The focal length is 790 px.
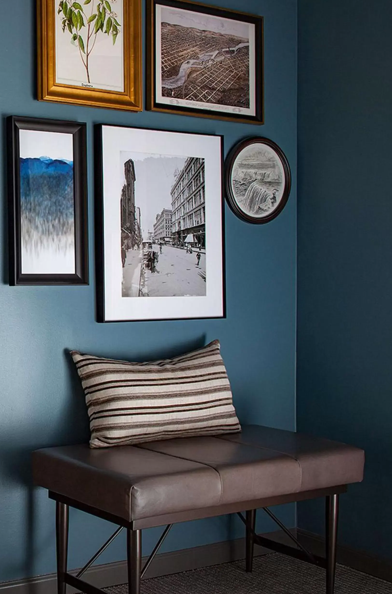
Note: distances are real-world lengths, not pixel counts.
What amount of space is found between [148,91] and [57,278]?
35.5 inches

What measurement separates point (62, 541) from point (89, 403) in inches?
20.0

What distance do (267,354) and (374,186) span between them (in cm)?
92

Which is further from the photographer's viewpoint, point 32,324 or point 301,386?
point 301,386

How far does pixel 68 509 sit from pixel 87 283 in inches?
34.4

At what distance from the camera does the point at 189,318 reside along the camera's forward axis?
3449 mm

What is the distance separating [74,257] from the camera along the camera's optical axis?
3.13 metres

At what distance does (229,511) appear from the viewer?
269cm

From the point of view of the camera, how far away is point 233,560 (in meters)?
3.57

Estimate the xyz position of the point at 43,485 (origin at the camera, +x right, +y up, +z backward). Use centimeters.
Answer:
(-55, -67, -284)

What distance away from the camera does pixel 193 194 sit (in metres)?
3.45

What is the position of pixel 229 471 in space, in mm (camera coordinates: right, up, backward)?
(111, -582, -2639)

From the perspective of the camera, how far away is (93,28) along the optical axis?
316cm

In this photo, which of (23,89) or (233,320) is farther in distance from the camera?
(233,320)

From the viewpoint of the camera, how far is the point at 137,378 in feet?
9.85

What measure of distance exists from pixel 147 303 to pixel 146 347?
0.19m

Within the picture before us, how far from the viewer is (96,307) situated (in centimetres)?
322

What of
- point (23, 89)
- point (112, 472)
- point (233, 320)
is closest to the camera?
point (112, 472)

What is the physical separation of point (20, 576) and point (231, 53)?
240 cm

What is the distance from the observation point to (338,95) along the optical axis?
355 centimetres

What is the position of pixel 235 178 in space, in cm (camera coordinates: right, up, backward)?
(18, 54, -358)

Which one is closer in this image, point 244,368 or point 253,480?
point 253,480

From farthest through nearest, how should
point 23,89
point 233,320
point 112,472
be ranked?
point 233,320, point 23,89, point 112,472
